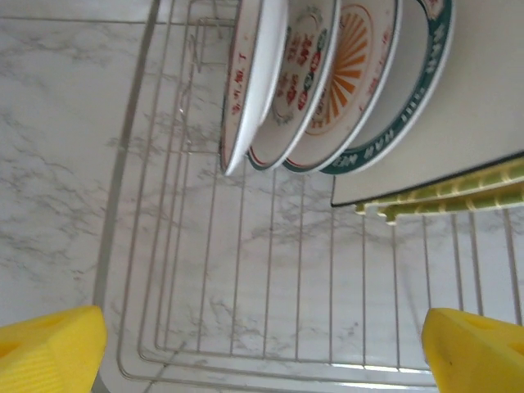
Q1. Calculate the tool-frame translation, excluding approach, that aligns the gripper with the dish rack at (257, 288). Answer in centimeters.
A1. left by 0.7; down by 14.7

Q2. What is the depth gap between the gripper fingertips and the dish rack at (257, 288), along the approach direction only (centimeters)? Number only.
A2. 19.0

